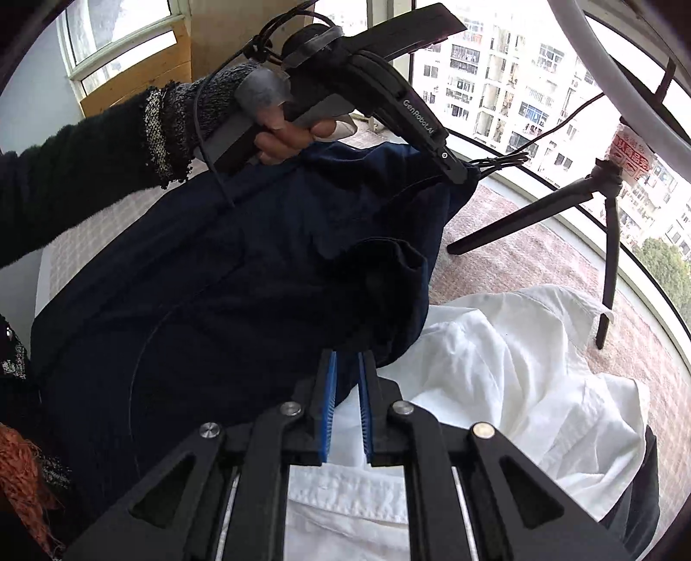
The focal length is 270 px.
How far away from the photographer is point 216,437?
0.064 metres

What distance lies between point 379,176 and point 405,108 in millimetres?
123

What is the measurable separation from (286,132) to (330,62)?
61 mm

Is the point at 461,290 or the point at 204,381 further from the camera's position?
the point at 461,290

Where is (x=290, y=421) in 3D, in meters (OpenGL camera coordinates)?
(-0.017, -0.040, -0.073)

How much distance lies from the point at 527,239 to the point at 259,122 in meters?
0.321

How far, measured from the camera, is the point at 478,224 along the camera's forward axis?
0.275m

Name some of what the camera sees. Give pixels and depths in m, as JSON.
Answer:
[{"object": "tripod", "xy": [561, 206], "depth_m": 0.162}, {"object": "white shirt", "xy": [509, 370], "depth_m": 0.151}]

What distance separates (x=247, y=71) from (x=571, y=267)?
0.402 metres

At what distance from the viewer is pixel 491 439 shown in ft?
0.197

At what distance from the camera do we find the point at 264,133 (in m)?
0.163

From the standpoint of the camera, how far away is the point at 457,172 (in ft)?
0.600

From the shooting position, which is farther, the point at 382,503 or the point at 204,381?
the point at 204,381

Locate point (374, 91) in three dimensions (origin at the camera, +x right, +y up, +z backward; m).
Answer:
(0.017, 0.122, -0.131)

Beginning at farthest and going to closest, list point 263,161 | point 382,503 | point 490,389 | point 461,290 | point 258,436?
point 461,290
point 263,161
point 490,389
point 382,503
point 258,436

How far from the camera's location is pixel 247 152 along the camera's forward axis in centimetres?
17.2

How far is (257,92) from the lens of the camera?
13.3cm

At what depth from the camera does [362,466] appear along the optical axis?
0.130 meters
